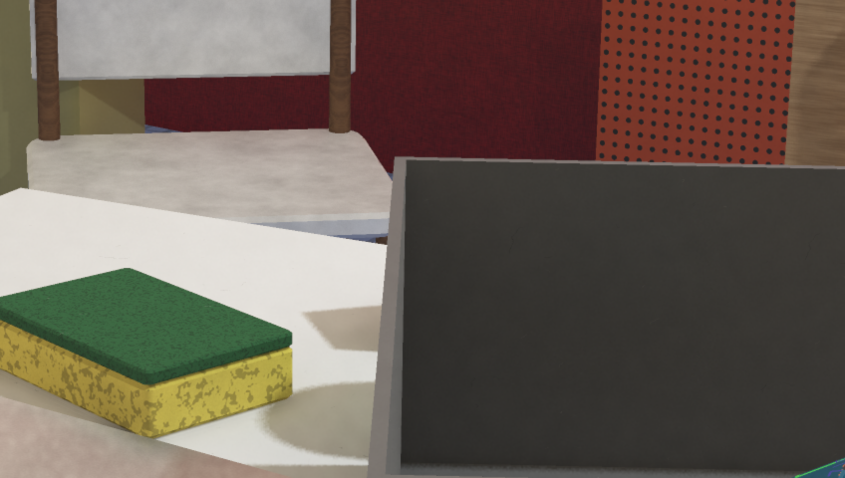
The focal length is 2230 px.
In terms of depth, which comes first from the camera: pixel (x=164, y=405) or pixel (x=245, y=45)? Answer in a sentence. Answer: Of the two, pixel (x=164, y=405) and pixel (x=245, y=45), the one nearest the camera is pixel (x=164, y=405).
Let me know the depth of pixel (x=623, y=104). Measure in centimetres. Round it. Answer in a sentence. Answer: Along the camera's viewing axis, pixel (x=623, y=104) is 380 cm out.
Next, the distance between pixel (x=583, y=257) and pixel (x=164, y=405). Measure in centimetres. Round it. Answer in a sentence. Answer: The real-world distance between pixel (x=583, y=257) and pixel (x=164, y=405) is approximately 17 cm.
Work out how far the sponge near (x=143, y=352) is from pixel (x=138, y=370). Measure in centimetres. Round it. Answer in a sentence. Answer: The sponge near (x=143, y=352) and pixel (x=138, y=370) sit about 2 cm from each other.
